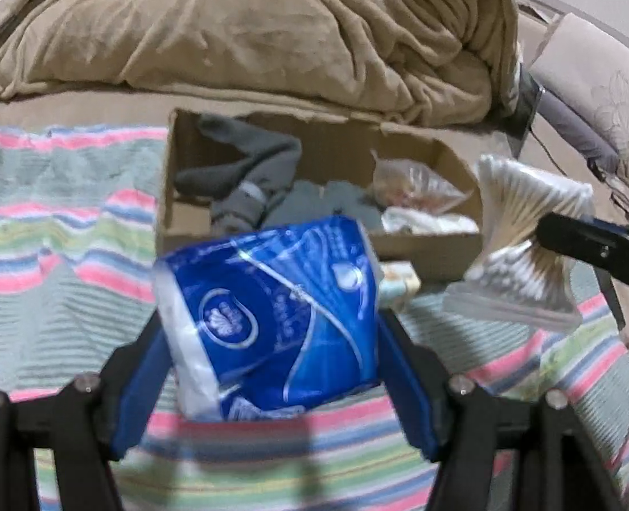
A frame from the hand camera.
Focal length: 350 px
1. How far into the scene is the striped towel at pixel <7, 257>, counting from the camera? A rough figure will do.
roughly 19 centimetres
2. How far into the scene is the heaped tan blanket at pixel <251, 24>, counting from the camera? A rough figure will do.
roughly 39 centimetres
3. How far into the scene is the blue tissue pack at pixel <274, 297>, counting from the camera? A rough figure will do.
roughly 10 centimetres
